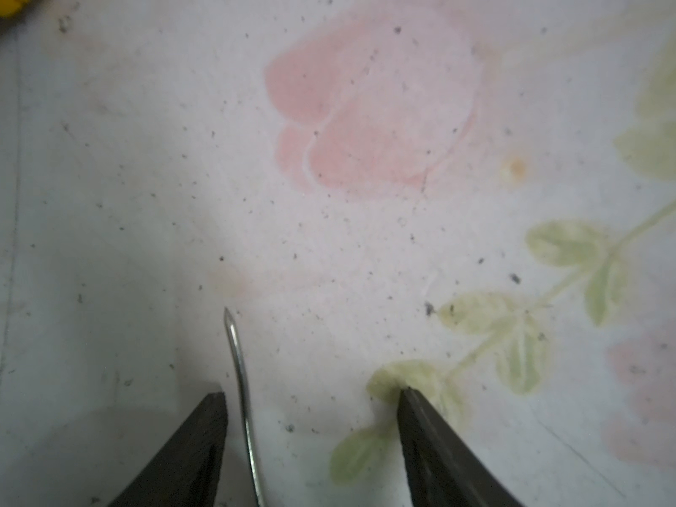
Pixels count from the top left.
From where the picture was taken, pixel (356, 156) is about 9.0 cm away.
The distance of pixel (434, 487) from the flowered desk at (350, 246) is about 6.7 cm.
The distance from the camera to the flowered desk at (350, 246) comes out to 9.4 cm.
